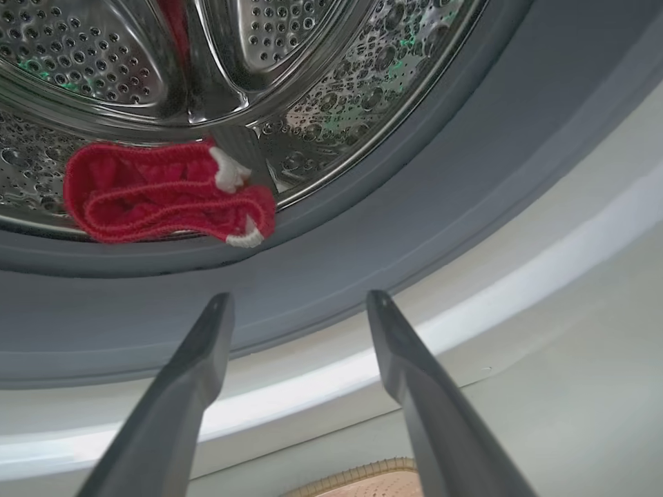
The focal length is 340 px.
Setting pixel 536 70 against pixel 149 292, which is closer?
pixel 536 70

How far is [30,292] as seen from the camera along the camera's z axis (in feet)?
0.437

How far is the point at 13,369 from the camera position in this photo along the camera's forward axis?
11.3cm

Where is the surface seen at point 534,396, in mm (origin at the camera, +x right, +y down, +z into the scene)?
(253, 186, 451)

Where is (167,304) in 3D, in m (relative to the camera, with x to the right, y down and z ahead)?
(-0.077, 0.027, 0.152)

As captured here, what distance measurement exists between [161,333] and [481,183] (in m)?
0.141

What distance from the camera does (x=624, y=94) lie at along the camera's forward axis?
0.099m

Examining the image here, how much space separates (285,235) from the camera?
0.171 m

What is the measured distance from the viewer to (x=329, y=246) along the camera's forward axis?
0.158 meters

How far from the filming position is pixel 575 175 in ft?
0.444

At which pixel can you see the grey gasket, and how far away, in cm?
(337,228), 16.0 cm

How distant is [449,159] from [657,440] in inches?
20.81

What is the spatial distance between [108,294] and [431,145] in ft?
0.519

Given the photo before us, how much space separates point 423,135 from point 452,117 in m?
0.013

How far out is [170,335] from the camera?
143 millimetres

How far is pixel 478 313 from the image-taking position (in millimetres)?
196

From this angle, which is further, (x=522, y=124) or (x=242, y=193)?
(x=242, y=193)
